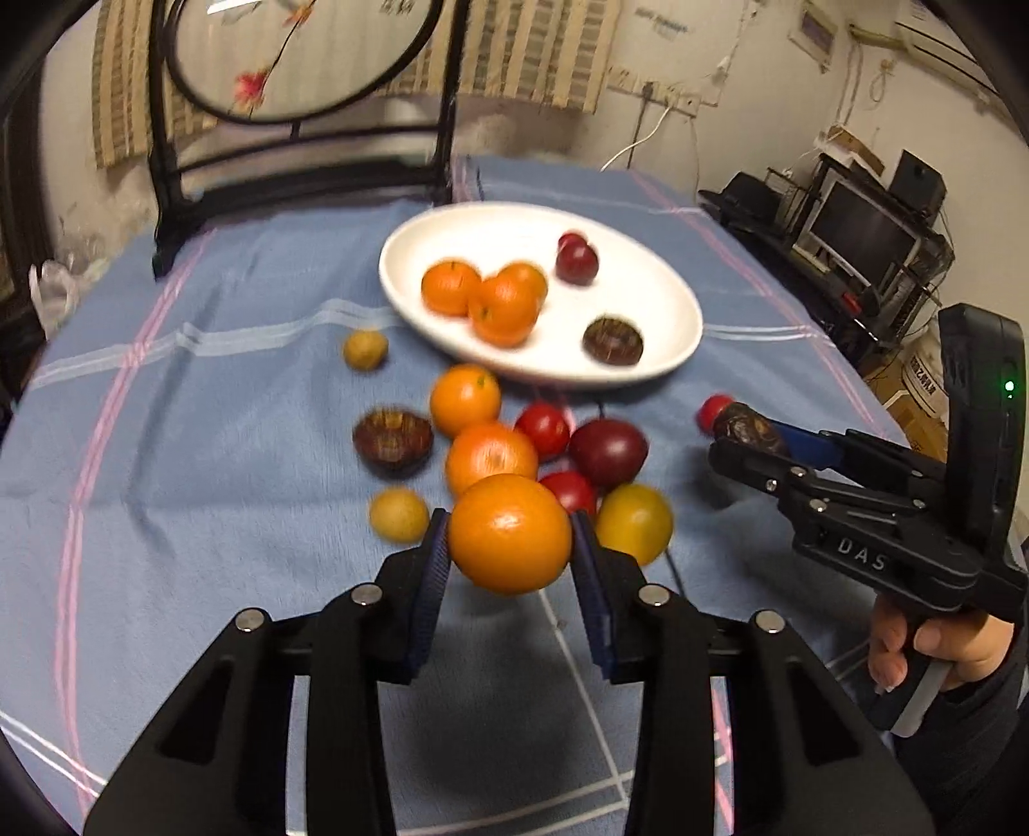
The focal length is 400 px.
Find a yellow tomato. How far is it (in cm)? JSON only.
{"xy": [636, 523], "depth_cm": 16.5}
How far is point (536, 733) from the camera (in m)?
0.125
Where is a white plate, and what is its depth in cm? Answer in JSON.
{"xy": [655, 301], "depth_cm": 32.4}
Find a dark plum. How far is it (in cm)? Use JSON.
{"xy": [608, 450], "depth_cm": 18.6}
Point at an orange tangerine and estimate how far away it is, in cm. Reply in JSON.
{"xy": [509, 534], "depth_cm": 10.0}
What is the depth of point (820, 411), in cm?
28.1
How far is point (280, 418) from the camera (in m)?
0.201
